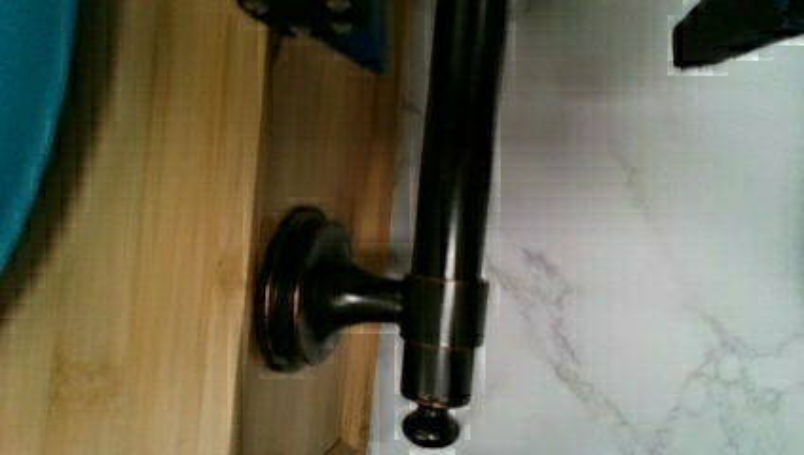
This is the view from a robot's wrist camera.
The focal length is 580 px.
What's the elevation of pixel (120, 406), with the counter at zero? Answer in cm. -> 13.0 centimetres
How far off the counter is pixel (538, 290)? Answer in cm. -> 0.0 centimetres
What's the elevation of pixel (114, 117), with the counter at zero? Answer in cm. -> 13.2 centimetres
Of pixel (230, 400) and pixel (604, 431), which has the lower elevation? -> pixel (604, 431)
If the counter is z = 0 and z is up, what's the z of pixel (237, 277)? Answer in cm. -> 13.2 centimetres
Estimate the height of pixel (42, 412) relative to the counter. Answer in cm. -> 13.0 centimetres
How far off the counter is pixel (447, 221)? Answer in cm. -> 9.1 centimetres
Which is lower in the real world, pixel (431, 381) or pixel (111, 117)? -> pixel (431, 381)
